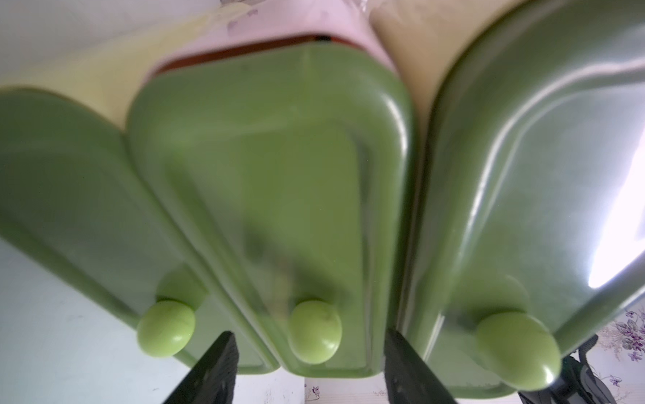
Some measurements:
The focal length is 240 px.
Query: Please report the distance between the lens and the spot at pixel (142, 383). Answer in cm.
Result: 14.5 cm
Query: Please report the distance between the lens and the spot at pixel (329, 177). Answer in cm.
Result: 6.2 cm
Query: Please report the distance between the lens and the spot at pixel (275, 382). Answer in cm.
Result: 37.0 cm
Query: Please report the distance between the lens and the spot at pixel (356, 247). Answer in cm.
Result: 8.0 cm
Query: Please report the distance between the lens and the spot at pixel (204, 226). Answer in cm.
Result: 7.5 cm
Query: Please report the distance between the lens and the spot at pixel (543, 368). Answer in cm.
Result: 8.6 cm
